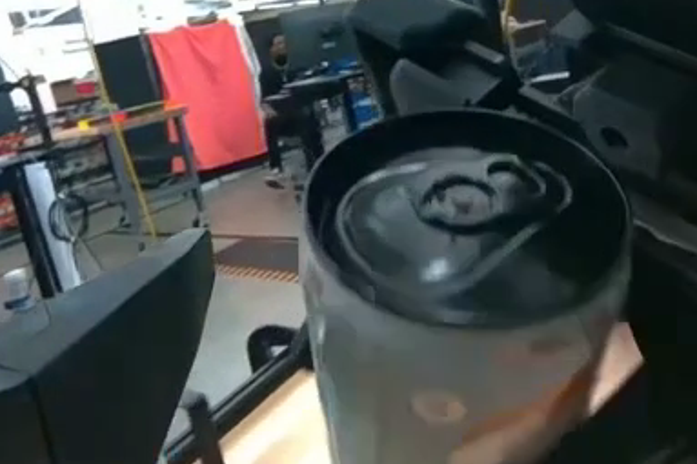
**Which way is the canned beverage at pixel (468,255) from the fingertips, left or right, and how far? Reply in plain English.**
Lining my fingers up with the canned beverage at pixel (468,255) takes a sideways move of 0.6 cm right.

